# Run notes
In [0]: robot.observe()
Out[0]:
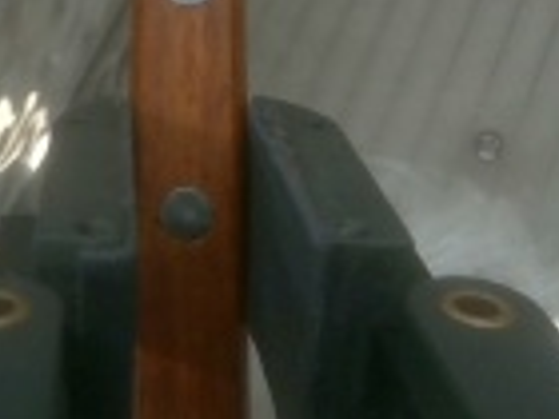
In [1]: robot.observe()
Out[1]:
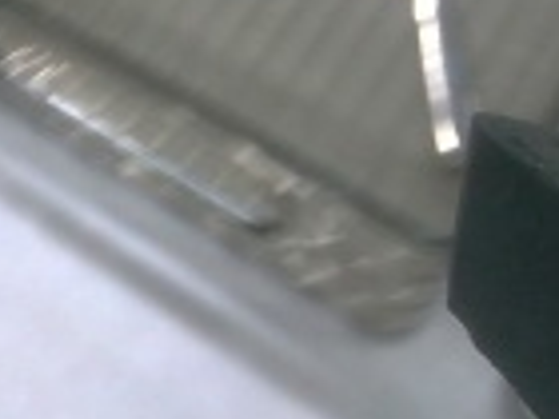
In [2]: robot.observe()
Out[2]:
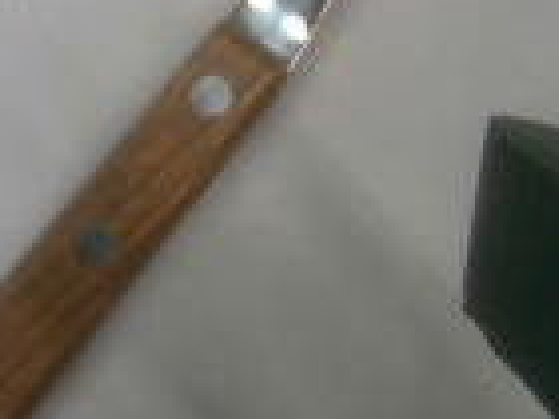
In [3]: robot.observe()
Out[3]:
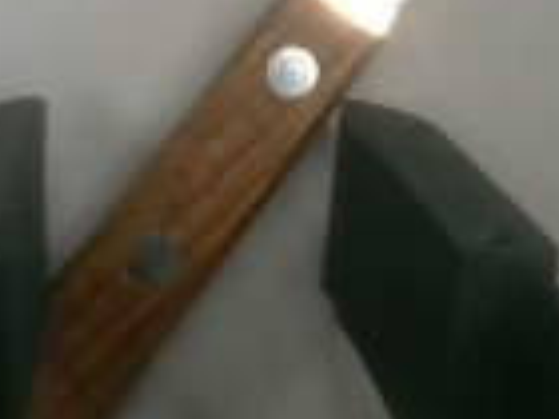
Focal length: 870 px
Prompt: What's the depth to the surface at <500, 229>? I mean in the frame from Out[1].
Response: 9.6 cm

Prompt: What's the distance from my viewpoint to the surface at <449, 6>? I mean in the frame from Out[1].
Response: 25.6 cm

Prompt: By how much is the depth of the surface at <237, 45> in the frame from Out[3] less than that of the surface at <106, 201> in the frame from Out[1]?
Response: 12.2 cm

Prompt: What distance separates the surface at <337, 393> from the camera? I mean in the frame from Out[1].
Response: 22.0 cm

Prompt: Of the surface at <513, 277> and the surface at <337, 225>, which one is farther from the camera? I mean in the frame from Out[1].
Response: the surface at <337, 225>

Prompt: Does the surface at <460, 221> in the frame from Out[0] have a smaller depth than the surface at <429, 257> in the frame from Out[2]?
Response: no

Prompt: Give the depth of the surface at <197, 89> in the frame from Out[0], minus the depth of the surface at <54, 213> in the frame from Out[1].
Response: -14.9 cm

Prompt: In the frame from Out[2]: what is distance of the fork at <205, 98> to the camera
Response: 12.3 cm

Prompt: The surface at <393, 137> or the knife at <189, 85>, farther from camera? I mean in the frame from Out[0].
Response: the surface at <393, 137>

